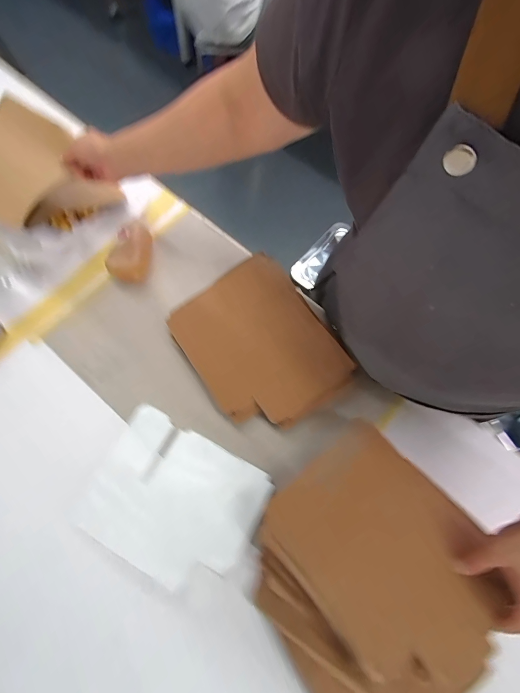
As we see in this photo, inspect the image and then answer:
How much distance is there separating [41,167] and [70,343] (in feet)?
1.519

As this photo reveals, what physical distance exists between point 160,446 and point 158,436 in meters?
0.015

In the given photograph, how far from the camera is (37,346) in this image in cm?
48.8

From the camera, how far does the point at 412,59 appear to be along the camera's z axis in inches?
6.08

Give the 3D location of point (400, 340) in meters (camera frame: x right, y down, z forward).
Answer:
(0.155, -0.006, 0.326)

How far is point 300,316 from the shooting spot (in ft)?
1.712

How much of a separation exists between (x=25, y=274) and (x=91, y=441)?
1.098 feet

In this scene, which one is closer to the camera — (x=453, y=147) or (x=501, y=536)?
(x=453, y=147)

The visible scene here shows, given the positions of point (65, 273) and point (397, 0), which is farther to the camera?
point (65, 273)

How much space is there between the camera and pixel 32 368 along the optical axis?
1.570 ft

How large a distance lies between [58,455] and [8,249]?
1.154 ft

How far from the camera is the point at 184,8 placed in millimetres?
1189

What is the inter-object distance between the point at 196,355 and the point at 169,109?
13.31 inches

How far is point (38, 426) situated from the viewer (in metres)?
0.474

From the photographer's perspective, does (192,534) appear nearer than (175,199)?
Yes

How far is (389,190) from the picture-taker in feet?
0.625

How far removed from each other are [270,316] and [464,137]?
15.23 inches

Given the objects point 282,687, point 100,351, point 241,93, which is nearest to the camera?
point 241,93

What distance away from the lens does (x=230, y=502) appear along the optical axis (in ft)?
1.443

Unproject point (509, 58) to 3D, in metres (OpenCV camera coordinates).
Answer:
(0.114, -0.132, 0.135)

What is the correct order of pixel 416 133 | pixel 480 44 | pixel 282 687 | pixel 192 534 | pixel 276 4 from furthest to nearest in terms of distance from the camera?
1. pixel 282 687
2. pixel 192 534
3. pixel 276 4
4. pixel 416 133
5. pixel 480 44

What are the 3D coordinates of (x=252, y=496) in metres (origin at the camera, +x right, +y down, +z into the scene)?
(-0.011, 0.222, 0.439)

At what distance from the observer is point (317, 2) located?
178 millimetres
